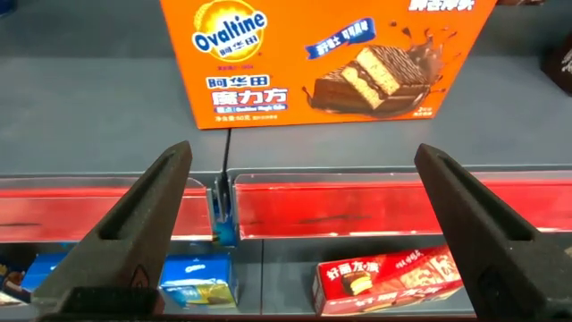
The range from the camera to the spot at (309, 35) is 6.6 inches.
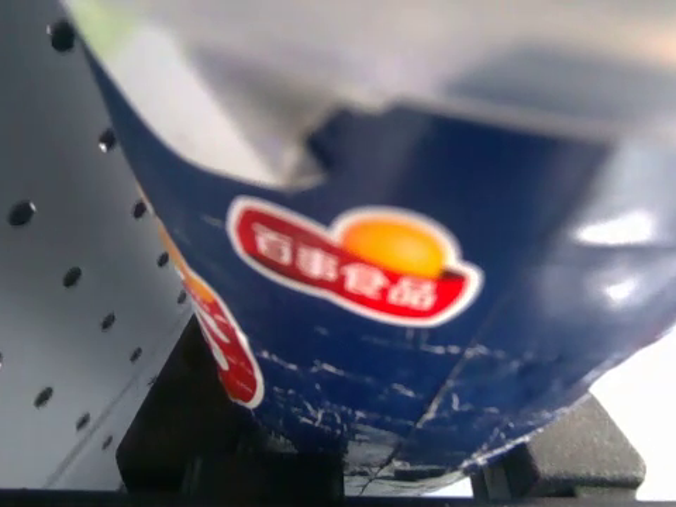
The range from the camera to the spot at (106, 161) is 4.0 inches.
